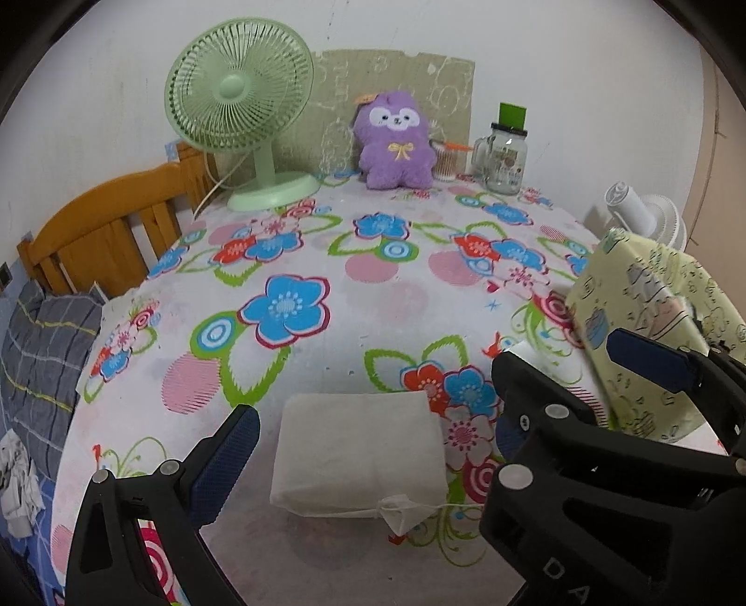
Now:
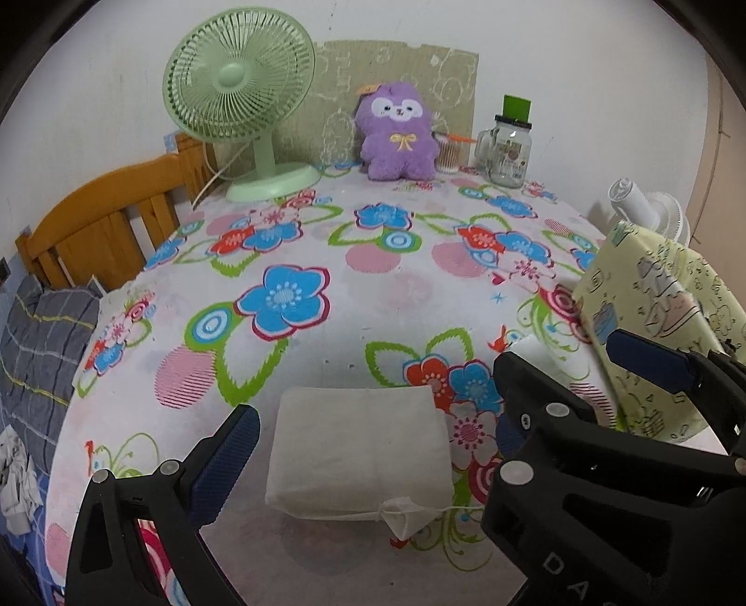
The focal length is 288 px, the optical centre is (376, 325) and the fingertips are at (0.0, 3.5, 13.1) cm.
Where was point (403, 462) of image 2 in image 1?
[400, 463]
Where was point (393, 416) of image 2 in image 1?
[390, 420]
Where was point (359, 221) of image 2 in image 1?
[358, 231]
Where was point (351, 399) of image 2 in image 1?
[351, 404]
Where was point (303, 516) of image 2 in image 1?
[306, 514]
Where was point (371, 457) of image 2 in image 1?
[369, 457]
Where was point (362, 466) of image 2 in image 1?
[361, 467]
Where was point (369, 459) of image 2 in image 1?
[367, 460]
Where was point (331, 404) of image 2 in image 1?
[332, 409]
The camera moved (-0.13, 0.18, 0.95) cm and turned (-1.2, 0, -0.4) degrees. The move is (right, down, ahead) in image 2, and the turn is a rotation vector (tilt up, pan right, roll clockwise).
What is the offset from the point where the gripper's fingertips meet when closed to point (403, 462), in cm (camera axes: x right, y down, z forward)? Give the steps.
Match in image 1: (400, 463)
Lens distortion: small
With the camera's turn undone = (400, 463) rotated by (1.2, 0, 0.4) degrees = (399, 456)
Shift in y = 456 − 462 = -6 px, too small to triangulate
Depth ≈ 11.7 cm
Right of the camera ≈ 1.2 cm
Down from the camera ≈ 6.1 cm
From the fingertips = (right, down, depth) − fingertips = (1.2, 6.1, 11.7) − (0.0, 3.5, 13.1) = (1.2, 2.6, -1.4) cm
Between the fingers? no
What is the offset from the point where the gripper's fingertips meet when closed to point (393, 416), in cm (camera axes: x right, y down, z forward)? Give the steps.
Match in image 1: (390, 420)
Lens distortion: small
With the camera's turn undone = (390, 420) rotated by (1.2, 0, 0.4) degrees = (389, 413)
Shift in x = 389 − 393 = -4 px, too small to triangulate
Depth ≈ 14.1 cm
Right of the camera ≈ 0.9 cm
Down from the camera ≈ 4.6 cm
From the fingertips = (right, down, depth) − fingertips = (0.9, 4.6, 14.1) − (0.0, 3.5, 13.1) = (0.9, 1.1, 1.0) cm
Between the fingers? maybe
